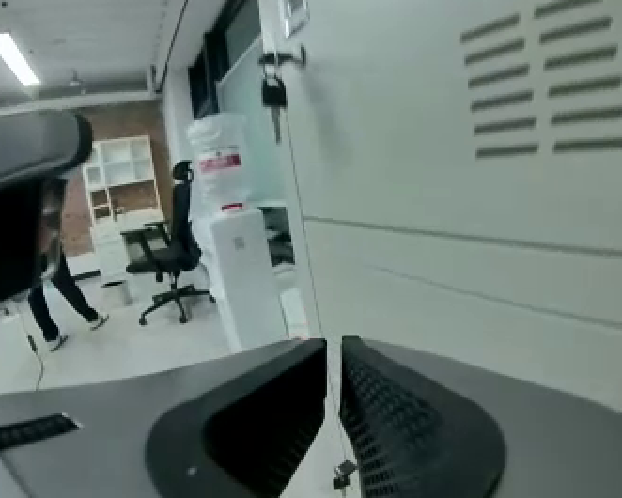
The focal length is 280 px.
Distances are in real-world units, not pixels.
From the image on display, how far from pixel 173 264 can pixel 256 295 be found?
1136 millimetres

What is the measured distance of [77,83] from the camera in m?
2.88

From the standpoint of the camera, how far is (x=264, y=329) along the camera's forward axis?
1494mm

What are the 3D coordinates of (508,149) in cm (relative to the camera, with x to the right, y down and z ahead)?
(8.7, -4.1, 10.3)

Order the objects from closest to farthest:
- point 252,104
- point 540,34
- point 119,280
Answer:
point 540,34 < point 252,104 < point 119,280

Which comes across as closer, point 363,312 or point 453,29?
point 453,29

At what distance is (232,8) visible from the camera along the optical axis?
6.368ft

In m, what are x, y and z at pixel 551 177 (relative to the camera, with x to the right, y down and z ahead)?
(0.099, -0.026, 0.092)

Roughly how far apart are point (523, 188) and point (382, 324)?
0.477ft

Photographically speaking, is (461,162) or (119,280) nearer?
(461,162)

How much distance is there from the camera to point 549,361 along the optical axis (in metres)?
0.11

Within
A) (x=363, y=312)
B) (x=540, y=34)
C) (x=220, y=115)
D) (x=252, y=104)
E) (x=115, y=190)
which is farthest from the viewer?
(x=115, y=190)

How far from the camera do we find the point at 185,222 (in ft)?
7.29

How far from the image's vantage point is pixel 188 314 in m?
2.35

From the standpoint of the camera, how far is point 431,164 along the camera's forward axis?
13.9 centimetres

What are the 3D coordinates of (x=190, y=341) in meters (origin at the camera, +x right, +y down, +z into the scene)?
(-0.846, 0.663, 1.957)

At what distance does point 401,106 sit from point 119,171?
451.6cm

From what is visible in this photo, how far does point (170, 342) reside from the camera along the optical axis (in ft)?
6.41

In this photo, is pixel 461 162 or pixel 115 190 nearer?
pixel 461 162

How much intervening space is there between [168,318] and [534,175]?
2656mm

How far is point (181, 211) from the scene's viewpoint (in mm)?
2179

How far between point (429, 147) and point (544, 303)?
0.318ft

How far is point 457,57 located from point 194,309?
2.64m
